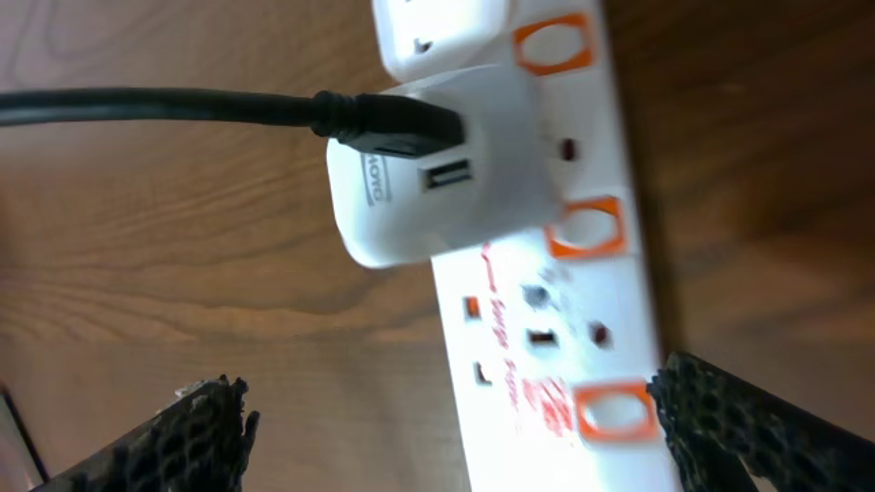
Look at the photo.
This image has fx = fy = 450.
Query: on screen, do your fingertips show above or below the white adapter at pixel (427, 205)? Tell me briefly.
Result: The fingertips appear below the white adapter at pixel (427, 205) in the shot.
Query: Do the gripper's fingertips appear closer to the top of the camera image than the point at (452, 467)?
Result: Yes.
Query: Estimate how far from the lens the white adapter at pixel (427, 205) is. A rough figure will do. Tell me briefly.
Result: Roughly 5 inches.
